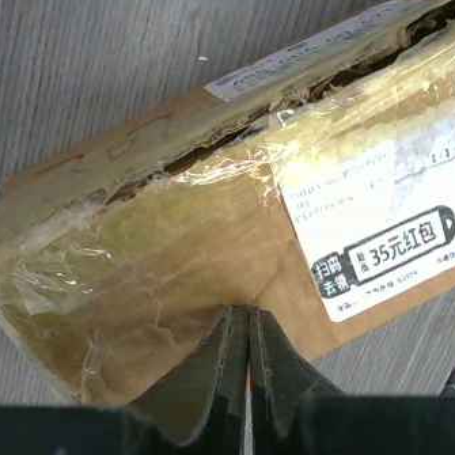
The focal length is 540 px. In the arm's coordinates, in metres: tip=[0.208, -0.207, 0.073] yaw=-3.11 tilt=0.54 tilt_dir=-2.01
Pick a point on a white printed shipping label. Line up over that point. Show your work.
White printed shipping label: at (419, 215)
Where the gripper would land: (200, 235)
Offset right in the picture ≈ 0.050 m
Offset up in the picture ≈ 0.027 m
Picture right, in the arm's axes = (cos(yaw), sin(yaw)) = (cos(-3.11), sin(-3.11)) = (-1.000, -0.032)
Picture up, in the arm's axes = (-sin(yaw), cos(yaw)) = (0.032, -1.000)
Move = offset right * picture right + offset up * picture up = 0.050 * (-1.000, -0.032) + 0.027 * (0.032, -1.000) = (-0.049, -0.029) m
Target = tip + move = (0.208, -0.207) + (-0.049, -0.029) = (0.159, -0.236) m
Distance to move = sqrt((-0.049)^2 + (-0.029)^2) = 0.057 m
Lined up already (within 0.02 m)? 0.057 >= 0.02, so no
